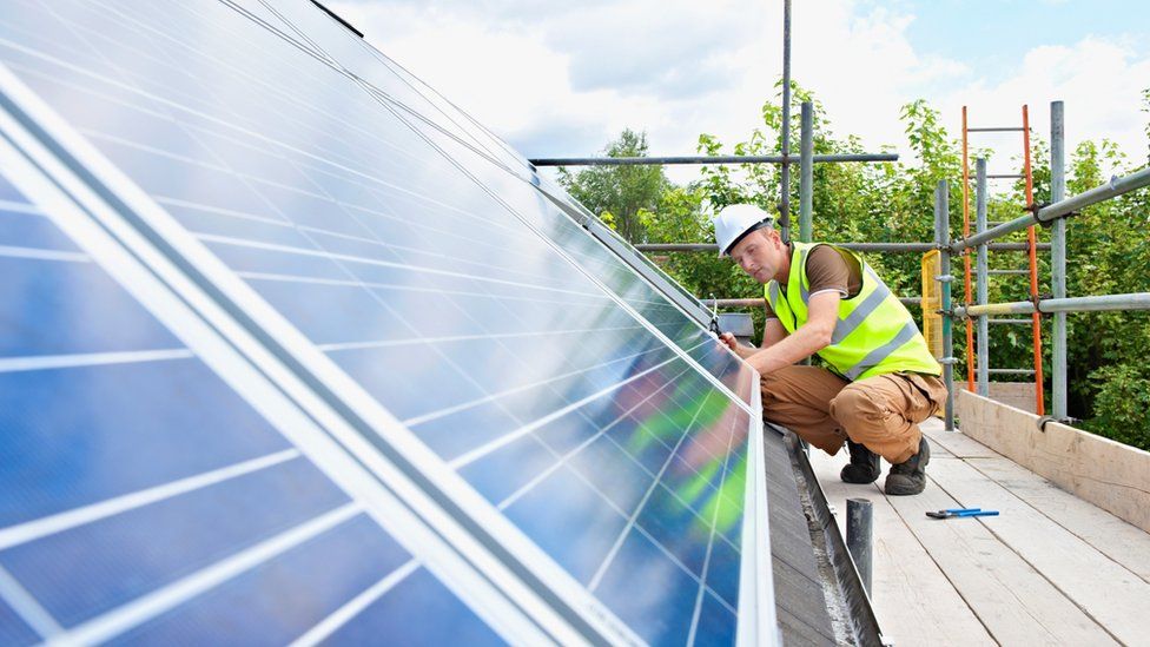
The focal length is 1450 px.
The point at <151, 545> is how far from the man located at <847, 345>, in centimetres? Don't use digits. Three hundred thirty-one centimetres.
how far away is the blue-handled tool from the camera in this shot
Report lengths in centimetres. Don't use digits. Four hundred sixteen centimetres.
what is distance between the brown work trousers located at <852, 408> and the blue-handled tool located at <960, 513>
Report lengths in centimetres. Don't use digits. Fifty centimetres.
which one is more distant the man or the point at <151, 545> The man.
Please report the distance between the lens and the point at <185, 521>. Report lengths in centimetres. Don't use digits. One hundred eighty-two centimetres.
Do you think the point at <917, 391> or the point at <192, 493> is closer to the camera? The point at <192, 493>.
